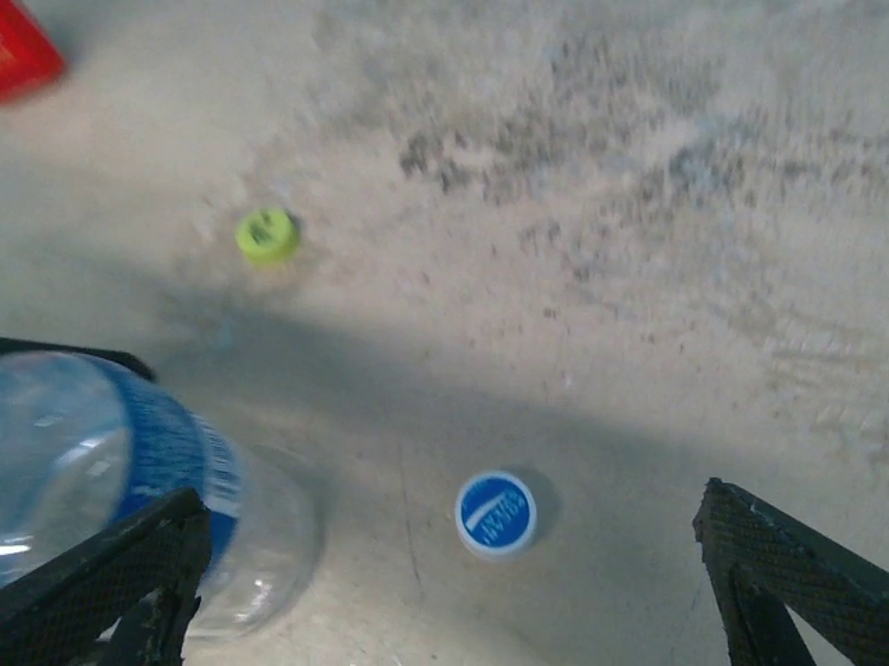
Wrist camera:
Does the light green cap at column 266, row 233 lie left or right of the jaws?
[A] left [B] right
A

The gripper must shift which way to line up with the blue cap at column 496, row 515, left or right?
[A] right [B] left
A

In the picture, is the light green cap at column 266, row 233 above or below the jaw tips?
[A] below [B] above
B

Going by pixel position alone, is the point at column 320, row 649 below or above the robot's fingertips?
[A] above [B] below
B

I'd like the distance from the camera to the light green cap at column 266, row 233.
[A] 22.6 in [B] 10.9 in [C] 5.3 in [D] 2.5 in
B

